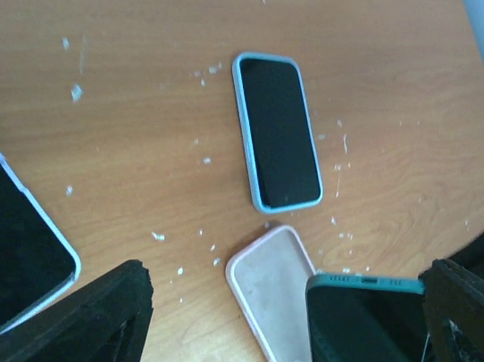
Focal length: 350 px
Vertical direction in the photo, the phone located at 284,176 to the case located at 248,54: up.
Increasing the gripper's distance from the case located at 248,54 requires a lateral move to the right.
